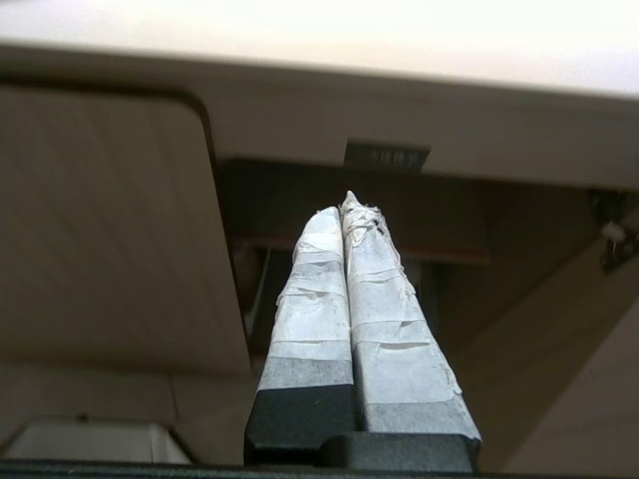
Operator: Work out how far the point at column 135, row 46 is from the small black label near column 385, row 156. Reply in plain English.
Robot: A straight line from the point at column 135, row 46 to the small black label near column 385, row 156 would be 8.0 inches long.
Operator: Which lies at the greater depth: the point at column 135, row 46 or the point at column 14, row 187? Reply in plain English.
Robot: Of the point at column 135, row 46 and the point at column 14, row 187, the camera is farther from the point at column 14, row 187.
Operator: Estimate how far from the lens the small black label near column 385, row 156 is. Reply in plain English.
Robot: From the viewpoint of this photo, the small black label near column 385, row 156 is 14.3 inches away.
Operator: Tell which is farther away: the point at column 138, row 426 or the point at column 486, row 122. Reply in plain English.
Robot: Looking at the point at column 138, row 426 and the point at column 486, row 122, the one further back is the point at column 138, row 426.
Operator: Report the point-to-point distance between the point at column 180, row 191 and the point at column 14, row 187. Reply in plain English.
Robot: The point at column 14, row 187 lies at a distance from the point at column 180, row 191 of about 6.5 inches.
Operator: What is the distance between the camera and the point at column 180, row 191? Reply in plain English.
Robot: The point at column 180, row 191 lies at roughly 15.6 inches from the camera.
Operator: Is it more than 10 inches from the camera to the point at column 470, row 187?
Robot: Yes.
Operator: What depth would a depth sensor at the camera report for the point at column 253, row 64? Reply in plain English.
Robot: Measured from the camera, the point at column 253, row 64 is 10.7 inches away.
